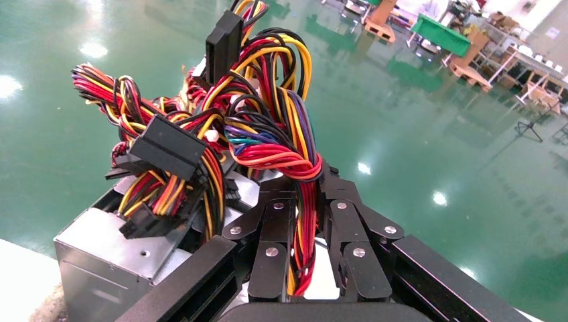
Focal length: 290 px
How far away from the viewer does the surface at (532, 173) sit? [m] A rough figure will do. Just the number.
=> 3.1
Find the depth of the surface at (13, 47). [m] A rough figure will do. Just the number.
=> 1.6
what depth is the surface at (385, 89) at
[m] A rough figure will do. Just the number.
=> 3.3
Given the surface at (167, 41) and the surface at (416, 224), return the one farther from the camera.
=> surface at (167, 41)
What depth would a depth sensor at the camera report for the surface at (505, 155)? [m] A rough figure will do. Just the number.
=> 3.2
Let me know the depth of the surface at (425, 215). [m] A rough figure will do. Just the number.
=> 2.0
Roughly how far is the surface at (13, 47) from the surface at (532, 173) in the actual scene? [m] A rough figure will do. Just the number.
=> 4.5
